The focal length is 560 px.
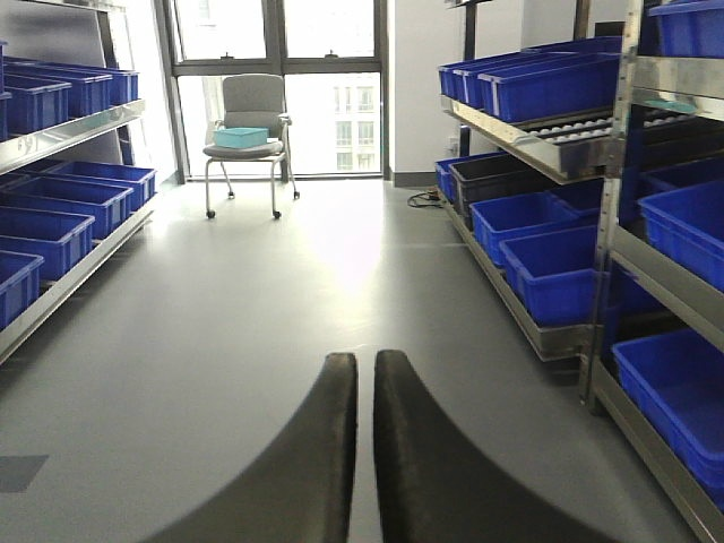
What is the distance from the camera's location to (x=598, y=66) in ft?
6.11

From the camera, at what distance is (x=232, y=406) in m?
1.72

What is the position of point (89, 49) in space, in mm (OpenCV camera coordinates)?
(-1515, -1135, 3156)

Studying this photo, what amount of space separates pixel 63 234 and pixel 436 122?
2640 mm

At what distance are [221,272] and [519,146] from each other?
1610 mm

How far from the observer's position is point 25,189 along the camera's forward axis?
8.810 ft

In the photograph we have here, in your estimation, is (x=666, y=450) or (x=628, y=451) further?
(x=628, y=451)

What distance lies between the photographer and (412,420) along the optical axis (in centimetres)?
8.8

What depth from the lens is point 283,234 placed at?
328.9 cm

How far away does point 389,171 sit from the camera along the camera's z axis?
14.631ft

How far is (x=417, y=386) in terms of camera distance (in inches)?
3.90

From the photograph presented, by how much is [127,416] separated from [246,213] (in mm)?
2172

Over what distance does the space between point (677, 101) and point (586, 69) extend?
77.2cm

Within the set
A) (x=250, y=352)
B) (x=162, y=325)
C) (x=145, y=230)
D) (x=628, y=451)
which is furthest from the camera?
(x=145, y=230)

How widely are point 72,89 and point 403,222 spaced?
73.67 inches

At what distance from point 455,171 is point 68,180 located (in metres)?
1.92

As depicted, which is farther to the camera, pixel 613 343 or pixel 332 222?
pixel 332 222

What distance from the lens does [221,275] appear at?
2746 millimetres

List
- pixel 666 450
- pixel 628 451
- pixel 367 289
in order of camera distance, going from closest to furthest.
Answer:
pixel 666 450 → pixel 628 451 → pixel 367 289

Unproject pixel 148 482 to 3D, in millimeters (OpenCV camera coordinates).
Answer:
(-538, 582, 1429)

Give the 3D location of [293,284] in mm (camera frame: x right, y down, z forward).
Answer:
(-318, 149, 2609)

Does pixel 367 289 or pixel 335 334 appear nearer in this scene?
pixel 335 334

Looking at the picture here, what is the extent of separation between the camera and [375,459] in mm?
114
